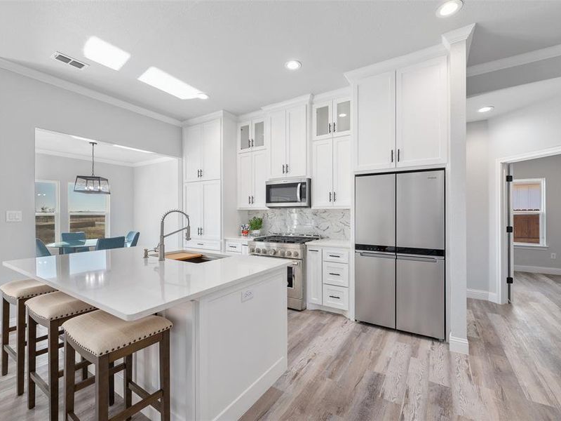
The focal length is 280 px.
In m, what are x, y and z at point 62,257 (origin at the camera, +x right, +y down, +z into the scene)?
(-1.73, 0.37, 2.21)

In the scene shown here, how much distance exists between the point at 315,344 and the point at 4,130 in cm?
388

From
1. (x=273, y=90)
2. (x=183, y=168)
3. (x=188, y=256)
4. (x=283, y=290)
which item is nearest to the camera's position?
(x=283, y=290)

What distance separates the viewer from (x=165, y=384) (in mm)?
1473

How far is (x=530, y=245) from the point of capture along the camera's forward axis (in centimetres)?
550

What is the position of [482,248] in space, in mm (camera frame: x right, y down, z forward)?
(2902, 536, 3949)

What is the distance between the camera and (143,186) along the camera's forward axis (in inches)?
291

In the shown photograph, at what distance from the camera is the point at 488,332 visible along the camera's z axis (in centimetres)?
291

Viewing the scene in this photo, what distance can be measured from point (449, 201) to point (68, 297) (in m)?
3.19

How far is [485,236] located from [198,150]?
4.62 metres

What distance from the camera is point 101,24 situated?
2344mm

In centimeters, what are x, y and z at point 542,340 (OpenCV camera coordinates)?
(258, 128, 271)

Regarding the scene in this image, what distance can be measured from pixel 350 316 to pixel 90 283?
2.68 meters

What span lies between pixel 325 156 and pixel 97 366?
321 centimetres

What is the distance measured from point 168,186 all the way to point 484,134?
6337 mm

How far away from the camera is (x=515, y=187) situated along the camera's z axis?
573cm

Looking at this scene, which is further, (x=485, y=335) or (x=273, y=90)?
(x=273, y=90)

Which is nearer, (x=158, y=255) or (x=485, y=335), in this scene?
(x=158, y=255)

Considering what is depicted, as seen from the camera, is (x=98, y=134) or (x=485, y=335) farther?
(x=98, y=134)

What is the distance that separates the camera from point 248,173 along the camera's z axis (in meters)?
4.52

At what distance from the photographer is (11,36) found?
2.50m

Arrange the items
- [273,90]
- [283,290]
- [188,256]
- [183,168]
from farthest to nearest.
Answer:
[183,168], [273,90], [188,256], [283,290]

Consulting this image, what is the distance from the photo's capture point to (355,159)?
10.4ft
